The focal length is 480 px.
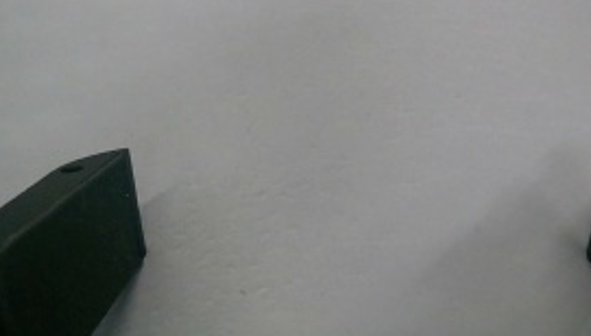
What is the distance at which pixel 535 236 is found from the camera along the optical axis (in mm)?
96

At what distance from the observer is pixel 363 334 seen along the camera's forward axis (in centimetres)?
8.9

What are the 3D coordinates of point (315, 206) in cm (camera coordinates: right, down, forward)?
(0.4, 0.8, 10.2)

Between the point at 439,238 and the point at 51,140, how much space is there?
8.9 centimetres

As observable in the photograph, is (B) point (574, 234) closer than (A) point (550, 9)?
Yes

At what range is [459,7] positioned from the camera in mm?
125

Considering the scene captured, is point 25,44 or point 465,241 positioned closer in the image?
point 465,241

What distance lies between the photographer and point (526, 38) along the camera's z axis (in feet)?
0.39

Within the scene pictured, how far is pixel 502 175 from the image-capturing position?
10.3 cm

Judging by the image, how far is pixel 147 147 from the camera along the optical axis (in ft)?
0.36

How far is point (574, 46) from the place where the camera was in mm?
118

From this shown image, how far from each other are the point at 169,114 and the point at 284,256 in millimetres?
44

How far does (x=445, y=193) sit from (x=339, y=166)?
0.02m

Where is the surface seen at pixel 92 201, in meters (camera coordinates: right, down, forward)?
(-0.031, 0.005, 0.076)

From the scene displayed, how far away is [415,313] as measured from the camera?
3.58 inches

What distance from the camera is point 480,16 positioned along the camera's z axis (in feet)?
0.40

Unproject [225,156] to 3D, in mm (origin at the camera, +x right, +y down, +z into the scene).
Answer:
(-15, -3, 108)

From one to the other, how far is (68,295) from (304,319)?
4.2 centimetres

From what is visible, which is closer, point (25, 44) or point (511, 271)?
point (511, 271)

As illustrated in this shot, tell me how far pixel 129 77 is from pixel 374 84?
0.193ft

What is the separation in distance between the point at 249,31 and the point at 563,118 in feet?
0.26
